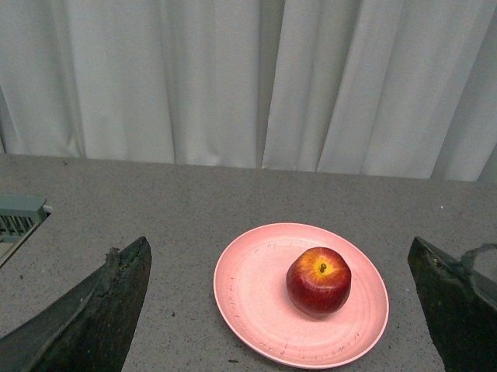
- The gripper should point straight at the apple. How far must it move in each in-plane direction? Answer in a sentence.
- The gripper is lined up with the apple once it moves 7.5 cm to the right and 20.0 cm down.
- fingers to the plate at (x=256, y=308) how far
Answer in a sentence.
- From the end effector fingertips to the plate it is 32.4 cm.
- How far does the hand have to reach forward to get level with the apple? Answer in a sentence.
- Measured along the approach axis, the fingertips are short of the apple by 18.5 cm.
